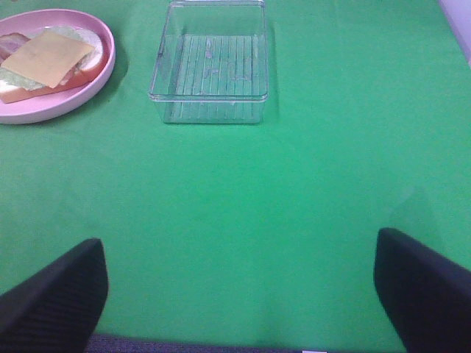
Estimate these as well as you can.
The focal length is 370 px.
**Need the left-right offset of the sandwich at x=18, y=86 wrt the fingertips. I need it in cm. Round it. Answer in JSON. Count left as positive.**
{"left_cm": 25}

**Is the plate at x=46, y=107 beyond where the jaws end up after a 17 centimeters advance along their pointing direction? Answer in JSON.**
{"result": true}

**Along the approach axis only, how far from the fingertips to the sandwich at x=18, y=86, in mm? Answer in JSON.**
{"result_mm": 357}

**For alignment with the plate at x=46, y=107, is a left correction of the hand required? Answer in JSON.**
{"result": true}

